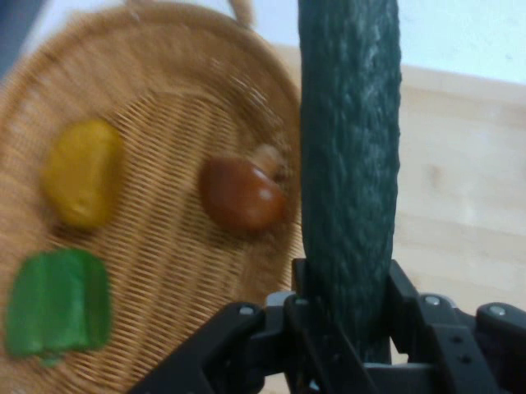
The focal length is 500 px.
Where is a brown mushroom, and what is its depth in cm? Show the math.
Pixel: (242, 192)
Edge pixels: (200, 195), (280, 186)
Apparent size = √((280 - 200)² + (195 - 186)²) = 81 px
Physical size ≈ 6.4 cm
Distance from the camera = focal length · physical size / apparent size = 500 · 6.4 / 81 = 39.5 cm
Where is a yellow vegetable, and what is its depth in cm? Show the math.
Pixel: (81, 171)
Edge pixels: (82, 121), (82, 229)
Apparent size = 229 - 121 = 108 px
Physical size ≈ 8.8 cm
Distance from the camera = focal length · physical size / apparent size = 500 · 8.8 / 108 = 40.7 cm
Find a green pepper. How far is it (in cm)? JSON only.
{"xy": [57, 302], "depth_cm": 36.6}
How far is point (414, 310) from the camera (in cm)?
13.7
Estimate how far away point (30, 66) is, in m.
0.406
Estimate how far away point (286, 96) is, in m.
0.400
